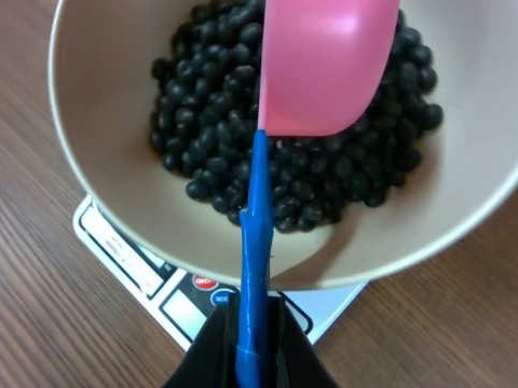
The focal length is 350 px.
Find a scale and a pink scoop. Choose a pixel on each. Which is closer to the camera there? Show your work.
Scale: pixel (179, 296), depth ≈ 19.2 cm
Pink scoop: pixel (326, 36), depth ≈ 8.7 cm
Comparison: 8.7 < 19.2
Answer: pink scoop
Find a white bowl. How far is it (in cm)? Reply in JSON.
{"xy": [501, 41], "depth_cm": 12.5}
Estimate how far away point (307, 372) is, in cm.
6.0
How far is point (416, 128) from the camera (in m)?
0.152
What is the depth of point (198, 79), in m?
0.159
